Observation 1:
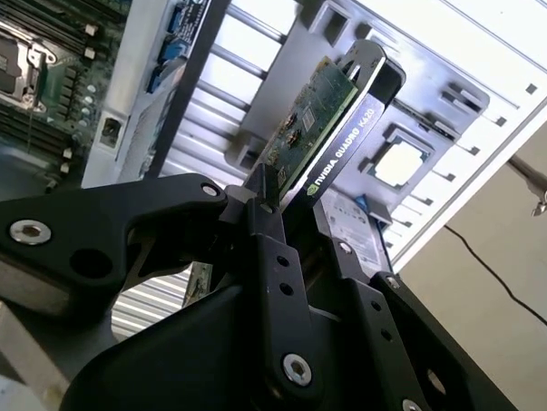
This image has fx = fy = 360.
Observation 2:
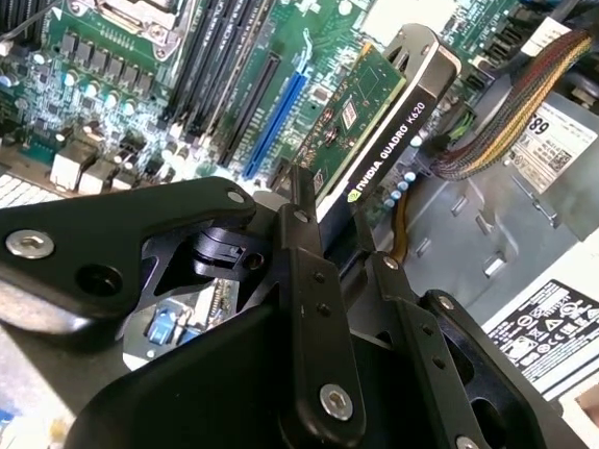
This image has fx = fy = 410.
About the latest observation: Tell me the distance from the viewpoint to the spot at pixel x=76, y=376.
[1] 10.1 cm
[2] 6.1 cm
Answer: 2
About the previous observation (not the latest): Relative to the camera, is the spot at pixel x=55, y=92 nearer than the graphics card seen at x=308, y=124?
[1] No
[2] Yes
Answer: 1
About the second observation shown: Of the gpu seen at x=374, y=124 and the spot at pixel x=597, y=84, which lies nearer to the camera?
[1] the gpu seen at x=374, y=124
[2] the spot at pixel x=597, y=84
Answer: 1
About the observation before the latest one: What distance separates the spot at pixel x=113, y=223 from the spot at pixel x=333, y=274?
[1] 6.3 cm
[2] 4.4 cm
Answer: 1
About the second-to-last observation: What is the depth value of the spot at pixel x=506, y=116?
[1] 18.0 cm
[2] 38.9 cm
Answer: 2
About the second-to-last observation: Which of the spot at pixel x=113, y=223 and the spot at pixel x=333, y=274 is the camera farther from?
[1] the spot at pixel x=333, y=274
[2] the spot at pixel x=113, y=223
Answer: 1
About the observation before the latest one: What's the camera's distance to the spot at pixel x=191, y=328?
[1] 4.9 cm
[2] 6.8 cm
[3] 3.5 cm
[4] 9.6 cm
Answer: 2
